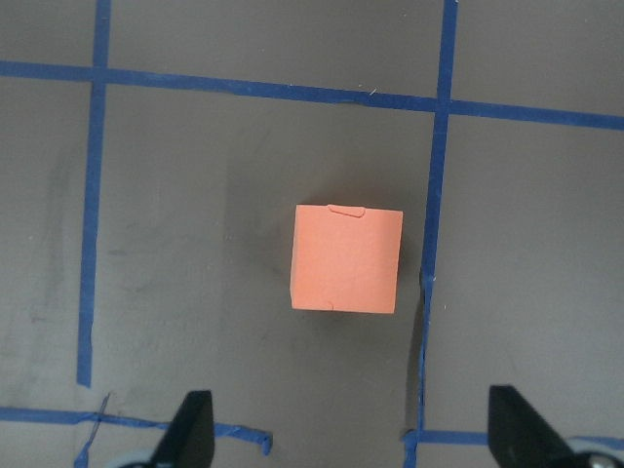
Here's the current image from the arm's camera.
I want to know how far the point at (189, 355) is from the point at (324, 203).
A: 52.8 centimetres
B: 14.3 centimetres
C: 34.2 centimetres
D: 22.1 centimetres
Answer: B: 14.3 centimetres
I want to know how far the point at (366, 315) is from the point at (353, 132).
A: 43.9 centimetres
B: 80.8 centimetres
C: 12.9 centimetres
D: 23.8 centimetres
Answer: C: 12.9 centimetres
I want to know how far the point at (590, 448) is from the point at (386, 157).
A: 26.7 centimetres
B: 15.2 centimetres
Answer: A: 26.7 centimetres
